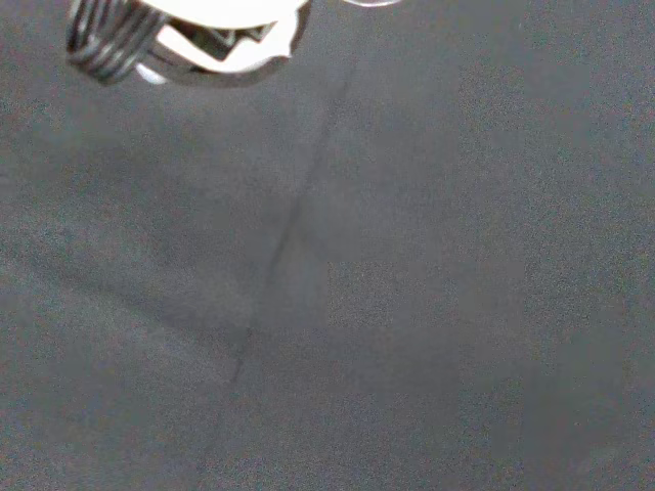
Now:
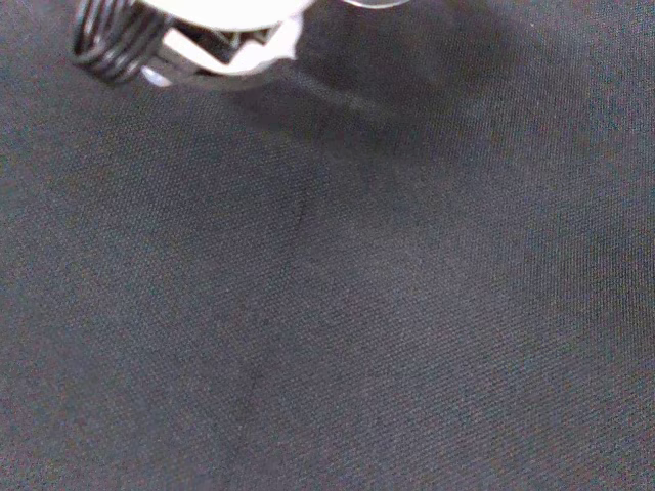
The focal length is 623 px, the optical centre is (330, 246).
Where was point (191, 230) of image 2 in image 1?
[183, 375]
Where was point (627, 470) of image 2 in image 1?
out of view
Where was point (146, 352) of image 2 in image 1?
[158, 434]
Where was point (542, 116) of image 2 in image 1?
[357, 324]
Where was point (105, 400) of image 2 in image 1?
[139, 455]
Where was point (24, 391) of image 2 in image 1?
[105, 448]
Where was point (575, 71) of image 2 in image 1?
[378, 300]
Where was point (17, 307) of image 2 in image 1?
[103, 408]
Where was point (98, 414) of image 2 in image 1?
[136, 461]
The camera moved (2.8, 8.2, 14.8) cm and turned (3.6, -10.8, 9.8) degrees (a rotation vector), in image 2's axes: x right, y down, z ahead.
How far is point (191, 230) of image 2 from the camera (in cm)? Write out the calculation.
Same point in image 1: (183, 375)
Lens distortion: small
Corrected for the turn = (183, 375) rotated by (-3.6, 10.8, -9.8) degrees = (328, 426)
Shift in y = 426 − 230 = 196 px
Pixels from centre = 426 − 246 = 180 px
Depth = (focal length × move down − pixels from centre × move ahead) ÷ shift = (623 × 8.2 − 180 × 14.8) ÷ 196 = (5108.6 − 2664) ÷ 196 = 2444.6 ÷ 196 = 12.5 cm
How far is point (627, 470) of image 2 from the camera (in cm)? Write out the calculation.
Same point in image 1: out of view, so can't triangulate
Depth by eye ≈ 12.2 cm
